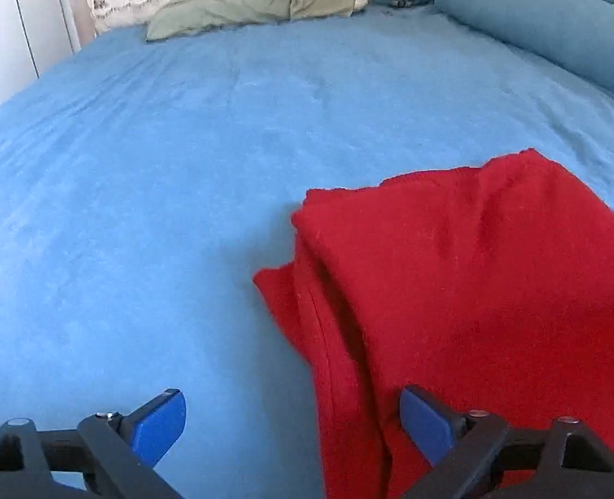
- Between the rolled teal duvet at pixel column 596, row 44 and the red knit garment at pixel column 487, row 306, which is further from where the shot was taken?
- The rolled teal duvet.
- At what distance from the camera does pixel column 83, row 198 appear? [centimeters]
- About 30.5 cm.
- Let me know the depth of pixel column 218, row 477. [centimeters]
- About 13.2 cm.
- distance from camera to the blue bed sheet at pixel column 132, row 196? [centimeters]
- About 29.5 cm.
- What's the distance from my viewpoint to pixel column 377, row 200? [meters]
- About 0.219 m.
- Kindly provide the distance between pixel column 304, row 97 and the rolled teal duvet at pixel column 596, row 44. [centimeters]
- About 50.8 cm.
